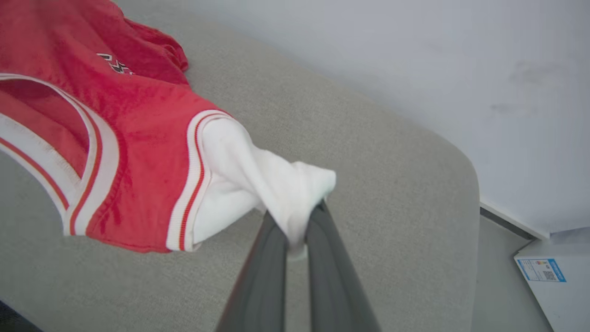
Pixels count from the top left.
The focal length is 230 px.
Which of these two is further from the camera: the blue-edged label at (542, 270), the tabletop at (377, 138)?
I think the blue-edged label.
